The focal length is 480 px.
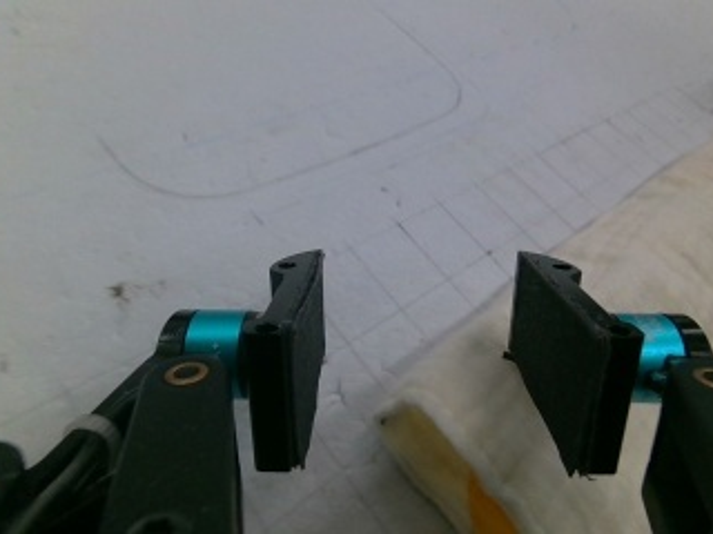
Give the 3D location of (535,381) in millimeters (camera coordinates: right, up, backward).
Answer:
(34, -22, -91)

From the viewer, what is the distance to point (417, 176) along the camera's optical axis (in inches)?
6.58

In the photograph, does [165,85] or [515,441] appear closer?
[515,441]

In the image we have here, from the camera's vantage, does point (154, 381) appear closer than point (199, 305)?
Yes

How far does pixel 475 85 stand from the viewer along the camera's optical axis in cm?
21.1

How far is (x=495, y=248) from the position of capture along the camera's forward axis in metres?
0.156

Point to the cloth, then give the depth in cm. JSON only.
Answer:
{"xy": [702, 256], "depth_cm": 16.7}

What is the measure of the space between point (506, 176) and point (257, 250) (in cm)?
10.0

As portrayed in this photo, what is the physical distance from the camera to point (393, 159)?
0.558 feet

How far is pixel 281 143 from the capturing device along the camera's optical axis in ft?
0.529

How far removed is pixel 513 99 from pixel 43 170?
182 millimetres

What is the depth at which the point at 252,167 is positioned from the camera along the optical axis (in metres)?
0.152

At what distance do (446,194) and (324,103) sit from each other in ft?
0.189

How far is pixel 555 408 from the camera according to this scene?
82mm

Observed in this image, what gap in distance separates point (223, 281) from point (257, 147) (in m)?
0.053

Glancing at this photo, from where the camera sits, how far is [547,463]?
88 millimetres

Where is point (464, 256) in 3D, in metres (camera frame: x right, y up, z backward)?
(0.034, 0.003, -0.151)

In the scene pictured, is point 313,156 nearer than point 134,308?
No
